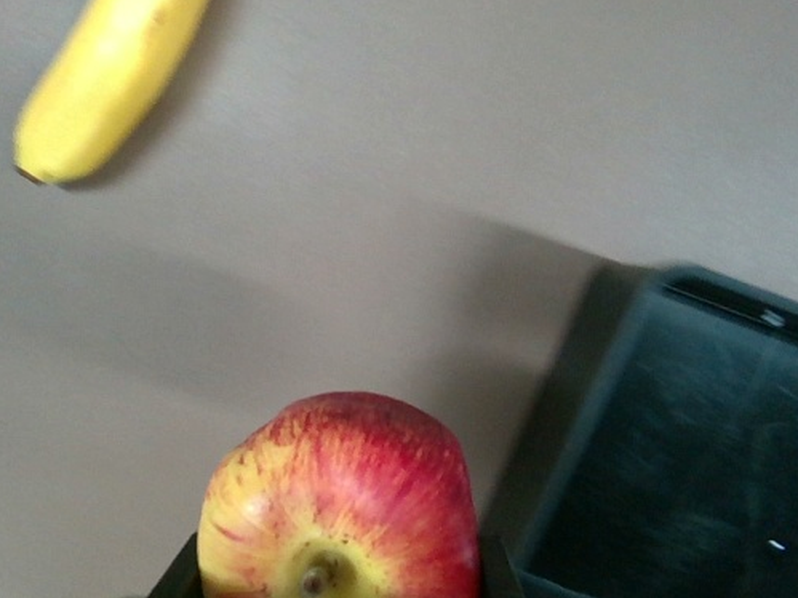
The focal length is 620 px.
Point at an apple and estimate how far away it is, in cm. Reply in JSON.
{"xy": [336, 541], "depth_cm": 13.0}
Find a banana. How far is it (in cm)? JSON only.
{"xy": [127, 45], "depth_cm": 26.4}
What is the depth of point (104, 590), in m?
0.381
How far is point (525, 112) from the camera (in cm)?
28.8
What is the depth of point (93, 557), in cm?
37.5
